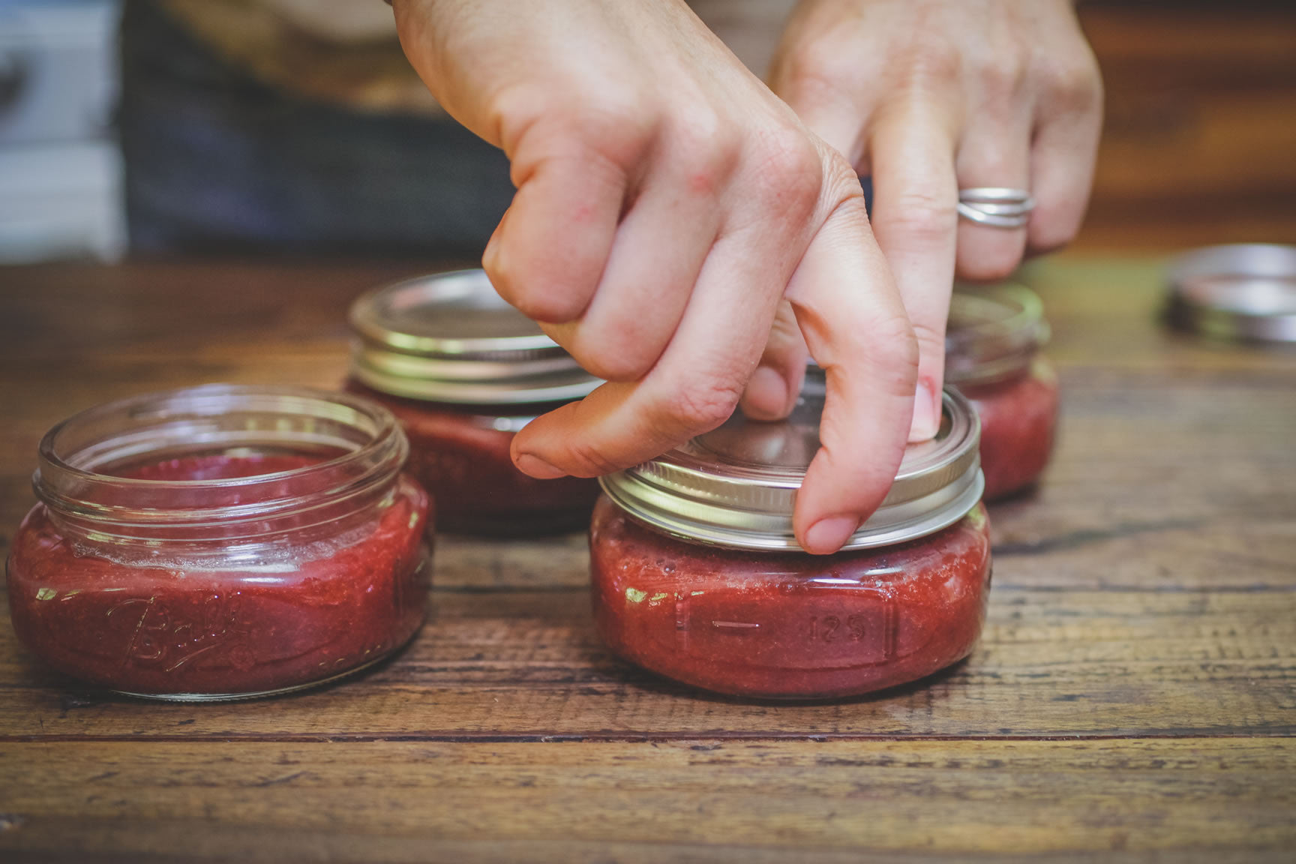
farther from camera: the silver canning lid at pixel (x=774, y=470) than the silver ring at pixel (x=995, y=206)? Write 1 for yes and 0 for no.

0

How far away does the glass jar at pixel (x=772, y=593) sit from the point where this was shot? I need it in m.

0.377 m

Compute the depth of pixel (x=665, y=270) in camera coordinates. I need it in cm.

34.3 cm

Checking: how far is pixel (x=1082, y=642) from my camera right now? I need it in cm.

41.7 cm

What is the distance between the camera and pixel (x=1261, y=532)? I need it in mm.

480 mm

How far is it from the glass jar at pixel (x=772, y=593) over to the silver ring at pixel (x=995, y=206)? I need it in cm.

14.9 cm

